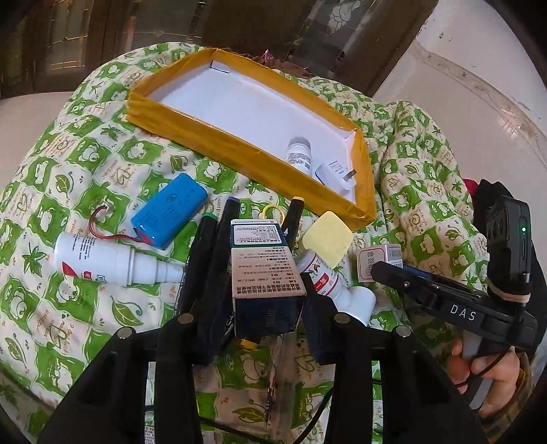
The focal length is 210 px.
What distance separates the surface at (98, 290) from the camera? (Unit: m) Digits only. 0.107
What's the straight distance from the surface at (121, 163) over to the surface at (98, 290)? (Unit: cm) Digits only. 11.8
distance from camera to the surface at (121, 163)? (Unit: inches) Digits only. 6.3
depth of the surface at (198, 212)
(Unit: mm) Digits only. 181
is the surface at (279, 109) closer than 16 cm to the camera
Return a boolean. false
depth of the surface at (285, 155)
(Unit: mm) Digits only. 261
